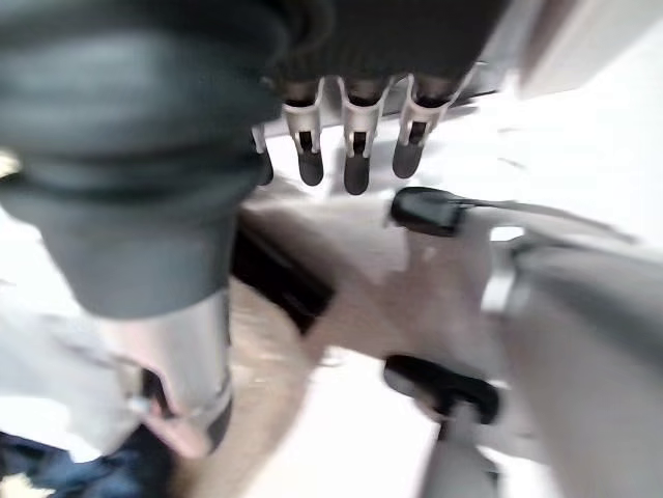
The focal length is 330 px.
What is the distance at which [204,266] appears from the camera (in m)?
0.061

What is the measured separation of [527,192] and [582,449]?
0.546 m

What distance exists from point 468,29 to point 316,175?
11.5 cm

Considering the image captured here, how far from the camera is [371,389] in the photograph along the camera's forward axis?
656 millimetres

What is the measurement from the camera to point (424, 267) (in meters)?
0.590

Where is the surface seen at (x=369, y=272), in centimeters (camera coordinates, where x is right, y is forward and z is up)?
(10.0, 60.8, -1.4)

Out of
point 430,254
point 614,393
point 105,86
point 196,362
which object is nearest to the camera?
point 105,86

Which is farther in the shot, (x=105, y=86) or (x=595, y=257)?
(x=595, y=257)

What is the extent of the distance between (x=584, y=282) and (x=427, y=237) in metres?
0.464

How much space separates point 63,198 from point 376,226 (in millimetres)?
560

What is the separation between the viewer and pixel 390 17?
0.206 ft

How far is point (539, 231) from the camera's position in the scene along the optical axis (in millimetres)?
195

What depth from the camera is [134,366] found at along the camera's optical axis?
0.216 feet

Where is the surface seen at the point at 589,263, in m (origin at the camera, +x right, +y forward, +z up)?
(0.113, 0.135, 0.001)

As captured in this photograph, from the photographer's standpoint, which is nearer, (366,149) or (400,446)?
(366,149)

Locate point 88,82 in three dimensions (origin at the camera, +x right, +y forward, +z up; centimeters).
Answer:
(-2.9, 4.1, 2.3)

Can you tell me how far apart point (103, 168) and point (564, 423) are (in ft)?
0.484

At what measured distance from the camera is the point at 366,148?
6.75 inches

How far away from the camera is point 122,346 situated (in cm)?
6.3

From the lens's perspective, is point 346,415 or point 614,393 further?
point 346,415

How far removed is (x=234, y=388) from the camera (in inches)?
10.38

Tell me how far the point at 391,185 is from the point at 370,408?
0.441m

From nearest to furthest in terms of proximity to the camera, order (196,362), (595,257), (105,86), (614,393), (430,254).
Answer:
(105,86)
(196,362)
(614,393)
(595,257)
(430,254)
